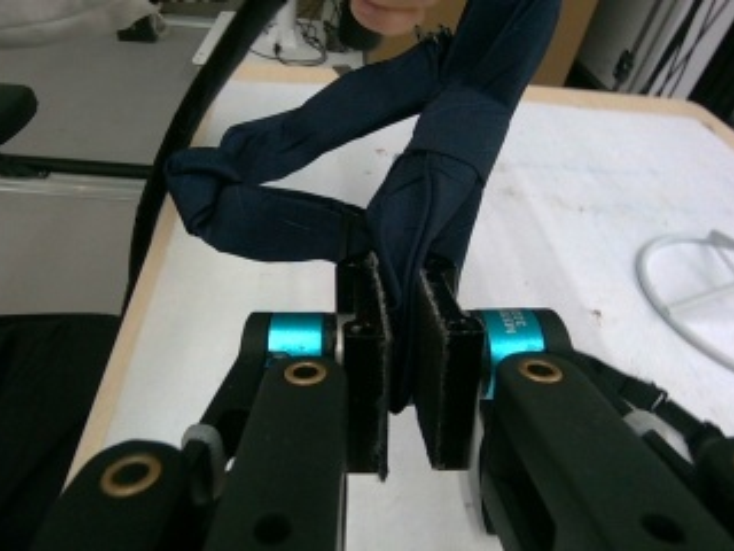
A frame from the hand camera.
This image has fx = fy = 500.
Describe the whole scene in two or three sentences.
A black gripper with shiny turquoise parts holds a loop of dark navy fabric above a white tabletop with a pale wooden edge. Part of a person's hand or skin shows at the top, and a white, curved, cable-like object lies on the right of the table. A grey floor and some dark items are visible to the left.
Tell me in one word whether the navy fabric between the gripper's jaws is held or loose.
Held
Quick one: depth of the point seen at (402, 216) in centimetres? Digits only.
10.4
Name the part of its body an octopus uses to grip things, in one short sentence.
An octopus grips things with the suckers on its arms.
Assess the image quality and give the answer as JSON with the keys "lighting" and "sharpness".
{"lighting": "bright enough to see clearly", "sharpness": "slightly soft"}
